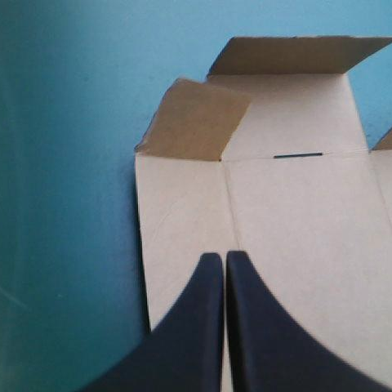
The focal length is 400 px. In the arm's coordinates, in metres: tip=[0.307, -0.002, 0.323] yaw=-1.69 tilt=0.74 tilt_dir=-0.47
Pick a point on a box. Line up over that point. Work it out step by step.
Box: at (314, 212)
Going straight down, the gripper lands at: (136, 304)
Offset right in the picture ~ 0.184 m
Offset up in the picture ~ 0.089 m
Picture right, in the arm's axes = (cos(yaw), sin(yaw)) = (cos(-1.69), sin(-1.69)) = (-0.119, -0.993)
Picture up, in the arm's axes = (-sin(yaw), cos(yaw)) = (0.993, -0.119)
Move = offset right * picture right + offset up * picture up = 0.184 * (-0.119, -0.993) + 0.089 * (0.993, -0.119) = (0.066, -0.193) m
Goal = tip + move = (0.307, -0.002) + (0.066, -0.193) = (0.373, -0.195) m
Distance to move = sqrt(0.066**2 + (-0.193)**2) = 0.204 m
Lined up to begin with (within 0.02 m)? 0.204 >= 0.02, so no
